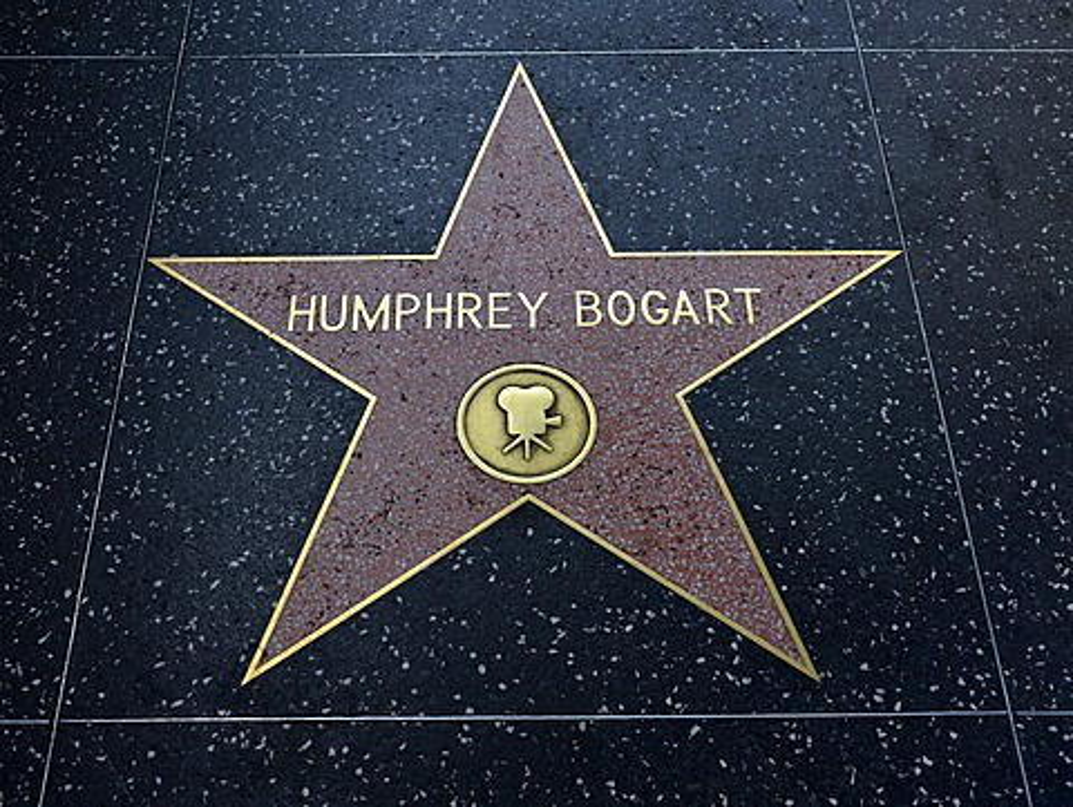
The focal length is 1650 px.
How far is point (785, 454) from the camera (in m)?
1.881
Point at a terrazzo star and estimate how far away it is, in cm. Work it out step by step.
Pixel: (544, 376)
Opposite edges: (155, 262), (893, 255)
Size in pixels = sqrt((893 - 155)^2 + (262 - 255)^2) = 738 px
Physical size: about 84.7 cm
Depth = focal length * physical size / size in pixels = 1650 * 84.7 / 738 = 189.4 cm
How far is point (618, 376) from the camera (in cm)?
191.5
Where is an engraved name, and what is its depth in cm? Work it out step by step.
Pixel: (524, 311)
Opposite edges: (287, 316), (756, 307)
Size in pixels = sqrt((756 - 287)^2 + (316 - 307)^2) = 469 px
Physical size: about 55.5 cm
Depth = focal length * physical size / size in pixels = 1650 * 55.5 / 469 = 195.3 cm
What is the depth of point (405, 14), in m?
2.202
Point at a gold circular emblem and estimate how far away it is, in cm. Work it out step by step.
Pixel: (526, 423)
Opposite edges: (459, 421), (595, 425)
Size in pixels = sqrt((595 - 459)^2 + (425 - 421)^2) = 136 px
Physical size: about 15.5 cm
Depth = focal length * physical size / size in pixels = 1650 * 15.5 / 136 = 188.1 cm
